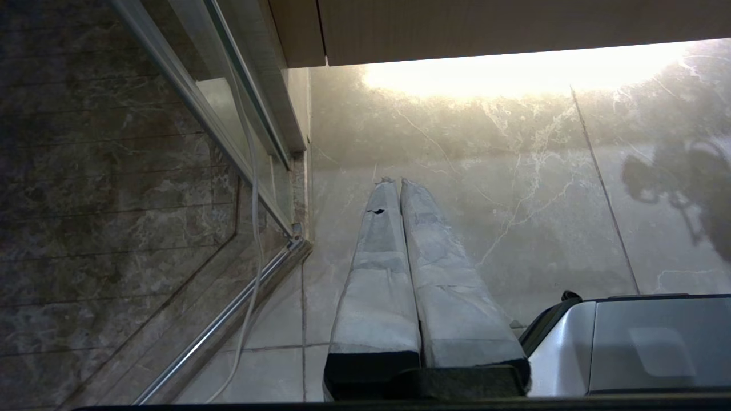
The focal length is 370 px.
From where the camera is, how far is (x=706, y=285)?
619 mm

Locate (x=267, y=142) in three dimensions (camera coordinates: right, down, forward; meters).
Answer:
(-0.140, -0.106, 0.554)

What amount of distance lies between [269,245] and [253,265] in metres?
0.04

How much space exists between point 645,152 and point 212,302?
868mm

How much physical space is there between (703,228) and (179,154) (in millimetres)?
1002

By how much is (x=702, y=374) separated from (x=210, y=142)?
0.81 m

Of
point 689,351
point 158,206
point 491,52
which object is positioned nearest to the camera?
point 689,351

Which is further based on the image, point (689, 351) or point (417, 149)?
point (417, 149)

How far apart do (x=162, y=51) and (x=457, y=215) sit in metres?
0.56

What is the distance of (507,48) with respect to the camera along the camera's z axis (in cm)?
54.3

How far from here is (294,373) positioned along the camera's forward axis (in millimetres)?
606

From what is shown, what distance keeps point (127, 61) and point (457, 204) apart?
77.4 centimetres

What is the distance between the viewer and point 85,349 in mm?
588

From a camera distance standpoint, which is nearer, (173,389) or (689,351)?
(689,351)

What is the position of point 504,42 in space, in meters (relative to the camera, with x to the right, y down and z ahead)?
(0.212, -0.252, 0.533)

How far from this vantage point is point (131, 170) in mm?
708

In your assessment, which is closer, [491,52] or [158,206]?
[491,52]

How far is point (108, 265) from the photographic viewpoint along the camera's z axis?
0.64 metres

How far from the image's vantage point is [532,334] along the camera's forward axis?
1.327 feet

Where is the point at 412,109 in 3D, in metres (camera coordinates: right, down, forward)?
(0.110, -0.221, 0.782)

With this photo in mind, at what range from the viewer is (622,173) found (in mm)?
709

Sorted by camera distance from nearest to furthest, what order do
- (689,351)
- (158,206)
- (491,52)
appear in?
(689,351)
(491,52)
(158,206)

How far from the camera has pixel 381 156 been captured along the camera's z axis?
74.4 centimetres
